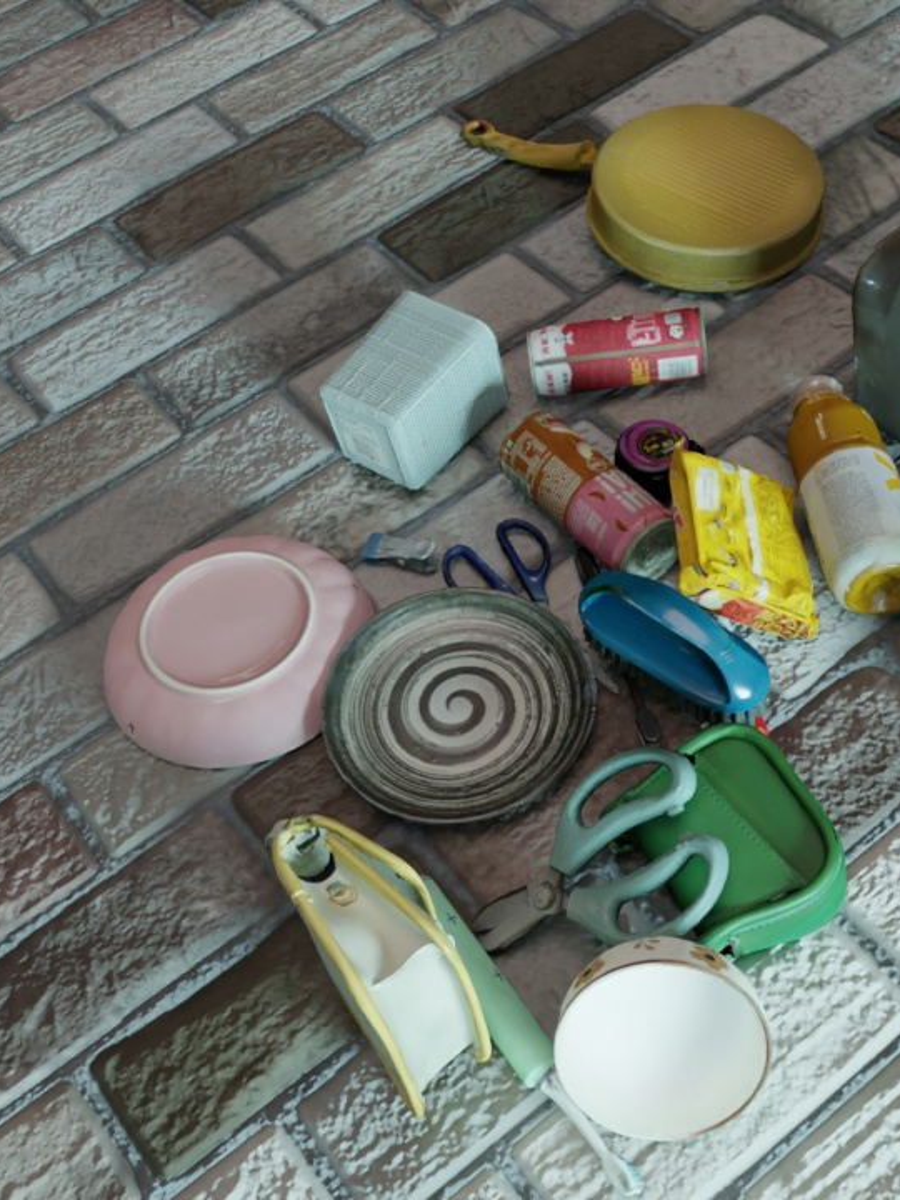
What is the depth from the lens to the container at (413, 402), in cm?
113.7
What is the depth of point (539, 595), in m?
1.038
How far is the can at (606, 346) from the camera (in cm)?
116.2
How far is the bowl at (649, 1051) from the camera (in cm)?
81.8
